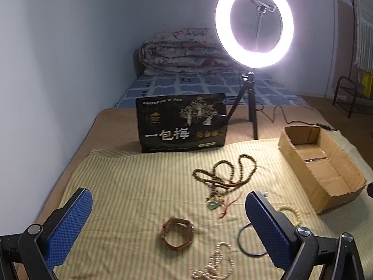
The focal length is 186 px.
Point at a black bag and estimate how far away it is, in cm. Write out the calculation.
Pixel: (182, 124)
Opposite edges: (138, 124), (227, 120)
Size in the image = sqrt((227 - 138)^2 + (124 - 120)^2) = 89 px
Physical size ≈ 23.6 cm
Depth = focal length * physical size / size in the image = 186 * 23.6 / 89 = 49.3 cm
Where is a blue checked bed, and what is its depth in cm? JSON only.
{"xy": [196, 83], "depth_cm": 105.5}
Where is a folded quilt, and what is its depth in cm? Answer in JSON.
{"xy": [180, 52], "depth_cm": 119.1}
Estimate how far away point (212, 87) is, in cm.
99.7
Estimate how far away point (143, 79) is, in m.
1.220
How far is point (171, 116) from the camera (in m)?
0.477
